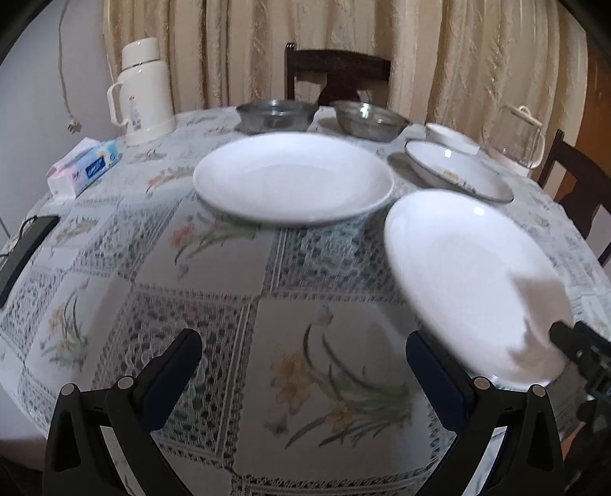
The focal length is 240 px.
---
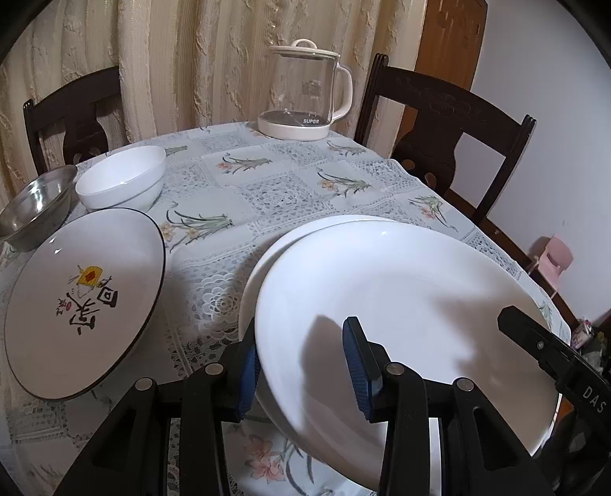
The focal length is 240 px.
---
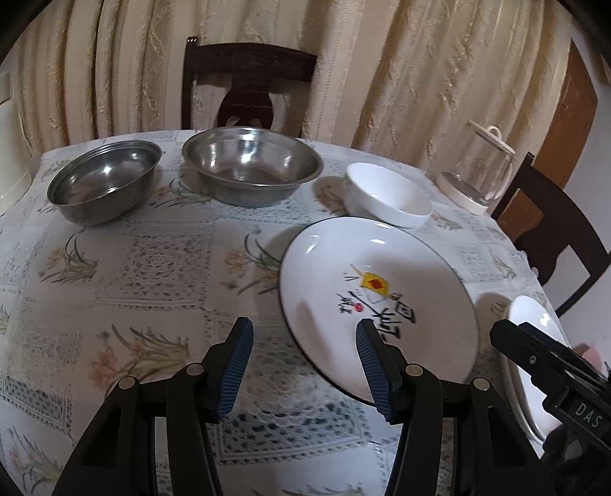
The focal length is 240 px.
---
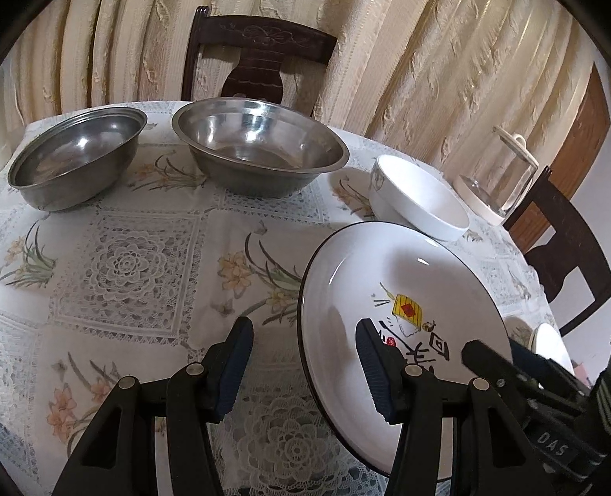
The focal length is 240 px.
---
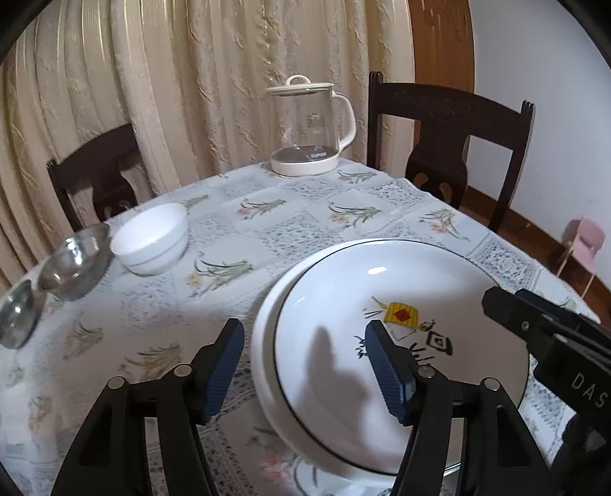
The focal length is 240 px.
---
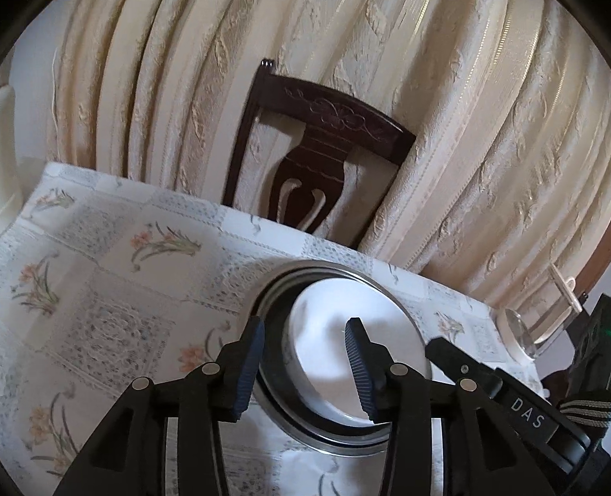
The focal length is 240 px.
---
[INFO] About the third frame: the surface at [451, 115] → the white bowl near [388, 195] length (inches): 22.7
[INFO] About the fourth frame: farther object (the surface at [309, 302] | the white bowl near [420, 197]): white bowl near [420, 197]
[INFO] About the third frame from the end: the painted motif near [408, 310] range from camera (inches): 6.3
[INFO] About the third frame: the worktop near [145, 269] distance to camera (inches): 6.7
